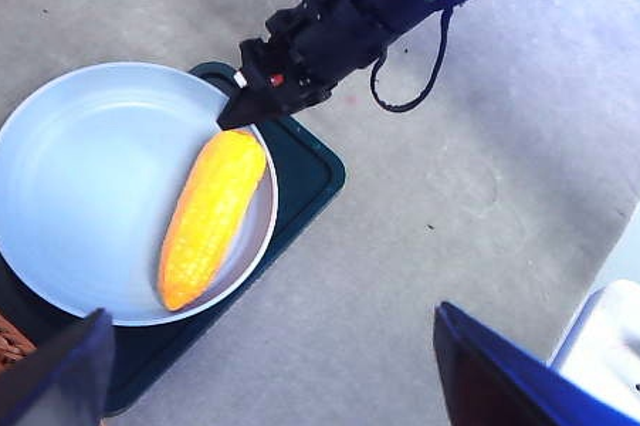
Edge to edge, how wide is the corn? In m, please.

0.048 m

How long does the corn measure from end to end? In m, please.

0.145 m

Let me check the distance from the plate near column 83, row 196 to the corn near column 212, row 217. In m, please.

0.104 m

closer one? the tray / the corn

the corn

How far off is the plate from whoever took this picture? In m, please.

0.481 m

